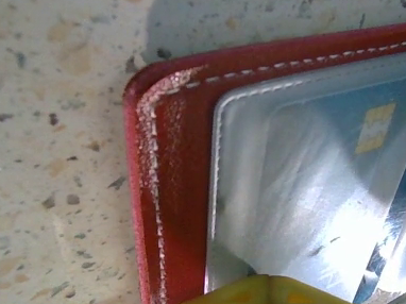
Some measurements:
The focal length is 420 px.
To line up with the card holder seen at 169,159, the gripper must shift left.
